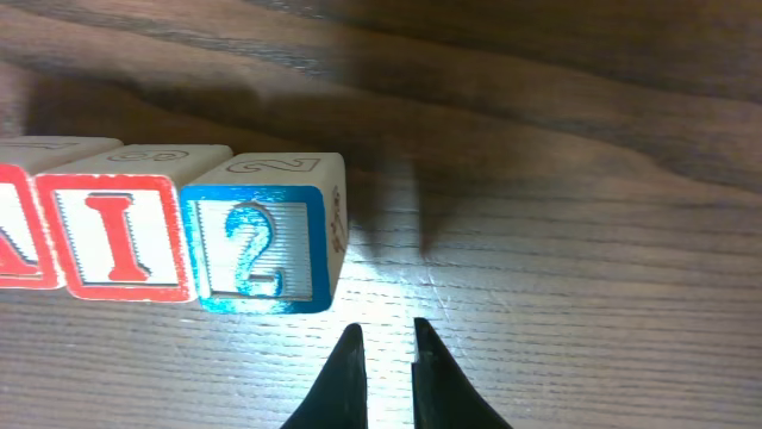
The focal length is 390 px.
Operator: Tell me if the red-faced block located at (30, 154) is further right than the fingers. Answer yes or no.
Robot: No.
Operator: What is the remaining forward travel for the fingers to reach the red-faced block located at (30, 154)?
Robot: 0.4 inches.
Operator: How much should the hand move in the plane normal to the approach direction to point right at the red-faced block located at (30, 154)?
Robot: Left 3.0 inches / up 1.9 inches.
